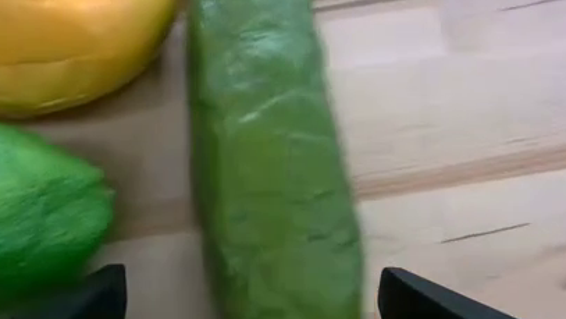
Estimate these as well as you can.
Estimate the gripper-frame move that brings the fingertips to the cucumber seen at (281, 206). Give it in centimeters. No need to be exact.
0 cm right / 2 cm up / 0 cm back
